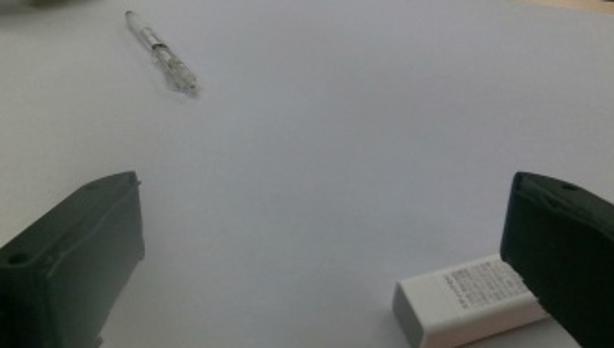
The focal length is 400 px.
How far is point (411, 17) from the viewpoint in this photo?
0.337 m

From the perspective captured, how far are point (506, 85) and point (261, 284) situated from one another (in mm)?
207

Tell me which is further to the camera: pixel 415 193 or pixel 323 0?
pixel 323 0

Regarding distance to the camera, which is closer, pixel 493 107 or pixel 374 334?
pixel 374 334

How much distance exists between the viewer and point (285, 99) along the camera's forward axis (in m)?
0.244

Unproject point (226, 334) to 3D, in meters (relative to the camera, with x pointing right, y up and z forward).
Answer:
(-0.028, -0.055, 0.138)

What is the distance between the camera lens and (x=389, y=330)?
0.141m

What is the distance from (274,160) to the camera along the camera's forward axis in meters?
0.204

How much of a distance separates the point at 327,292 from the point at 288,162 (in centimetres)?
7.4

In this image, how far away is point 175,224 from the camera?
17.2 centimetres

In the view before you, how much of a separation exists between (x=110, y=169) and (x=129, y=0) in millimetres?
245

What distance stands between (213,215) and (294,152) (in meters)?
0.056

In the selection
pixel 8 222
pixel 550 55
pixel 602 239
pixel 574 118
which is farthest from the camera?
pixel 550 55

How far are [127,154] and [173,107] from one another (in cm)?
4.6

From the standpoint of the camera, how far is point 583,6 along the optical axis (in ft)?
1.314

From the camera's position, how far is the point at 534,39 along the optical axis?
0.308 metres

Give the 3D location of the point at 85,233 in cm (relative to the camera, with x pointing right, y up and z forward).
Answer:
(-3.6, -1.0, 6.3)

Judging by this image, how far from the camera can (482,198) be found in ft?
0.614

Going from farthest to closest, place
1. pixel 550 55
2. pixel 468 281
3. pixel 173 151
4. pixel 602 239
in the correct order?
pixel 550 55 → pixel 173 151 → pixel 468 281 → pixel 602 239

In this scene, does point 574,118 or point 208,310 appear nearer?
point 208,310

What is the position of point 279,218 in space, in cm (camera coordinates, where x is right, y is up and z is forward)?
(-1.2, -2.0, 17.6)

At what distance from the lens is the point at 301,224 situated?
17.4 cm
